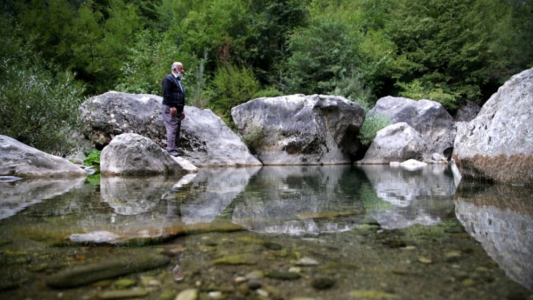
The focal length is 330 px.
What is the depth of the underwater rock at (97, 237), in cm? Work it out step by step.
Edges: (69, 236), (120, 236)
Actual size ≈ 27.0 cm
Apparent size = 120 − 69 = 51 px
Distance from the camera = focal length × actual size ÷ apparent size = 330 × 27.0 ÷ 51 = 174.7 cm
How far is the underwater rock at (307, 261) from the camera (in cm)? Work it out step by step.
Edges: (295, 262), (318, 262)
Actual size ≈ 9.5 cm
Apparent size = 318 − 295 = 23 px
Distance from the camera = focal length × actual size ÷ apparent size = 330 × 9.5 ÷ 23 = 136.3 cm
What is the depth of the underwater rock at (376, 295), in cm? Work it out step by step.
Edges: (349, 293), (398, 295)
Actual size ≈ 15.8 cm
Apparent size = √((398 − 349)² + (295 − 293)²) = 49 px
Distance from the camera = focal length × actual size ÷ apparent size = 330 × 15.8 ÷ 49 = 106.4 cm
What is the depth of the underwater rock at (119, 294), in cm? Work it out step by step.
Edges: (97, 296), (147, 291)
Actual size ≈ 16.5 cm
Apparent size = √((147 − 97)² + (296 − 291)²) = 50 px
Distance from the camera = focal length × actual size ÷ apparent size = 330 × 16.5 ÷ 50 = 108.9 cm
